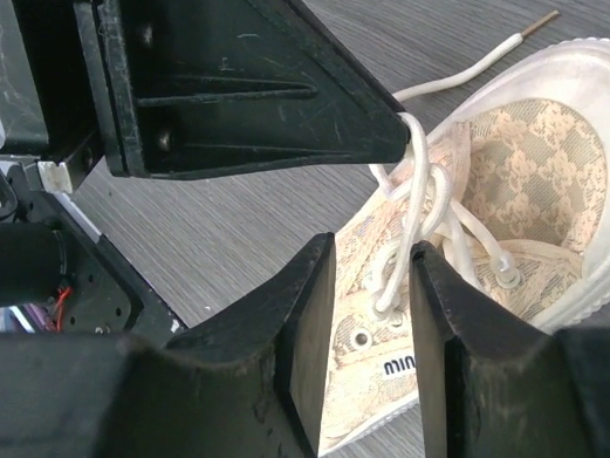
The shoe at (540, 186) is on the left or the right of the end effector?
Right.
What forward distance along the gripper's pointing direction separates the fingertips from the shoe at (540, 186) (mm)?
46 mm.
